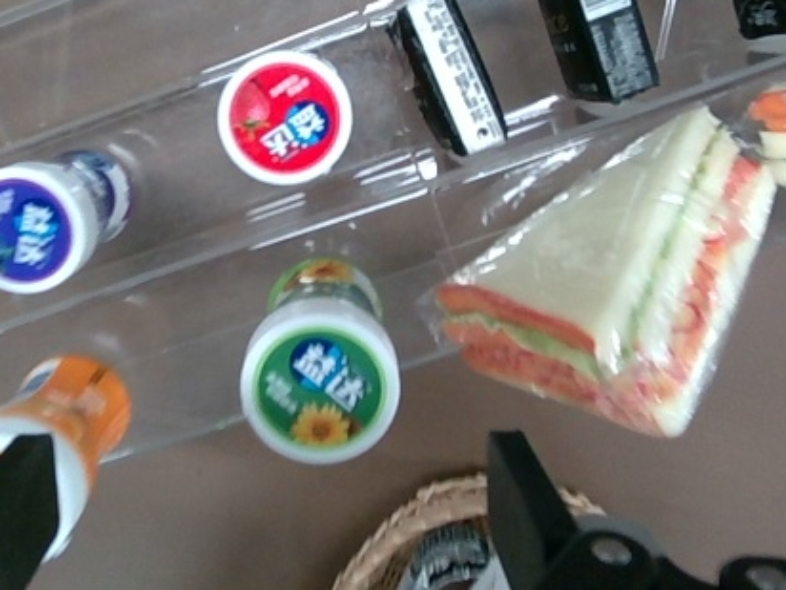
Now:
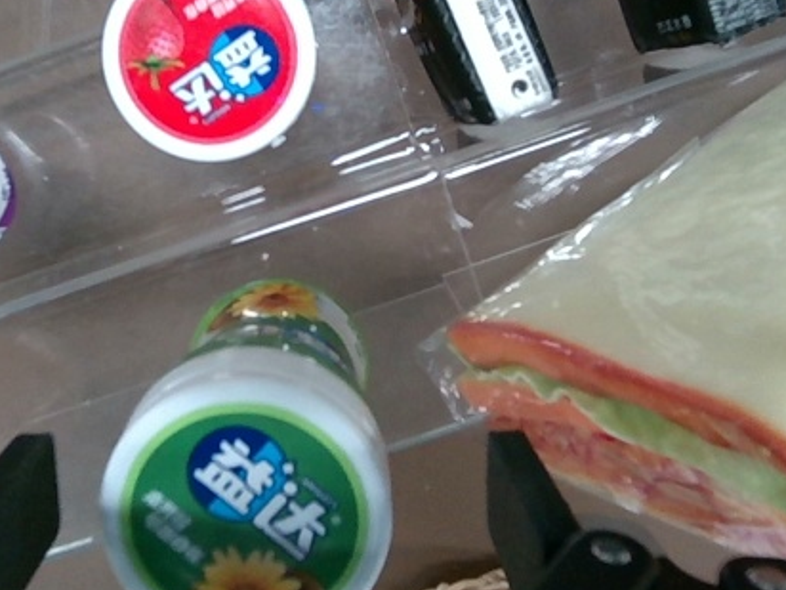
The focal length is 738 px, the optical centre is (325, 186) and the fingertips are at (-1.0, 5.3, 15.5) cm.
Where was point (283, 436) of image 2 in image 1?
[340, 344]
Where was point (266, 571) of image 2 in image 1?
[331, 417]
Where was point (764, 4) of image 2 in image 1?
[642, 79]
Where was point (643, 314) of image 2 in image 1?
[544, 278]
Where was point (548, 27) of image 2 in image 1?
[514, 67]
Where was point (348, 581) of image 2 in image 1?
[375, 423]
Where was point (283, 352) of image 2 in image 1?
[334, 300]
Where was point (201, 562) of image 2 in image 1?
[296, 412]
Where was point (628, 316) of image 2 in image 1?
[536, 280]
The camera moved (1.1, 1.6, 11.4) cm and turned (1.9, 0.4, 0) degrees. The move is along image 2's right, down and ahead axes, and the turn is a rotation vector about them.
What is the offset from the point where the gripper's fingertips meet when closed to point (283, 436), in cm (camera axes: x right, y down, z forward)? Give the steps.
Same point in image 1: (340, 344)
Lens distortion: small
Corrected for the turn = (340, 344) rotated by (-1.9, -0.4, 0) degrees = (335, 370)
Disparity in y = 370 - 436 = -66 px
Pixels from centre = 370 - 186 = 184 px
Depth = (focal length * move down - pixels from centre * move ahead) / disparity = (738 * 1.6 - 184 * 11.4) / (-66) = (1180.8 - 2097.6) / (-66) = -916.8 / (-66) = 13.9 cm
Right of the camera = (x - centre x) * depth / focal length = (283 - 325) * 13.9 / 738 = -0.8 cm
Down from the camera = (y - centre y) * depth / focal length = (436 - 186) * 13.9 / 738 = 4.7 cm
Offset = (right, down, depth) - fingertips = (-0.8, 4.7, 13.9) - (-1.0, 5.3, 15.5) = (0.2, -0.6, -1.6) cm
If I closed now, would that point be between the fingertips? yes
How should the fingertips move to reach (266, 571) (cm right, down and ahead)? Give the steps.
Same point in image 1: (331, 417)
Lens distortion: small
Corrected for the turn = (331, 417) rotated by (-1.9, -0.4, 0) degrees = (326, 444)
Disparity in y = 444 - 571 = -127 px
Pixels from centre = 444 - 186 = 258 px
Depth = (focal length * move down - pixels from centre * move ahead) / disparity = (738 * 1.6 - 258 * 11.4) / (-127) = (1180.8 - 2941.2) / (-127) = -1760.4 / (-127) = 13.9 cm
Right of the camera = (x - centre x) * depth / focal length = (266 - 325) * 13.9 / 738 = -1.1 cm
Down from the camera = (y - centre y) * depth / focal length = (571 - 186) * 13.9 / 738 = 7.3 cm
Offset = (right, down, depth) - fingertips = (-1.1, 7.3, 13.9) - (-1.0, 5.3, 15.5) = (-0.1, 2.0, -1.6) cm
If I closed now, would that point be between the fingertips? maybe
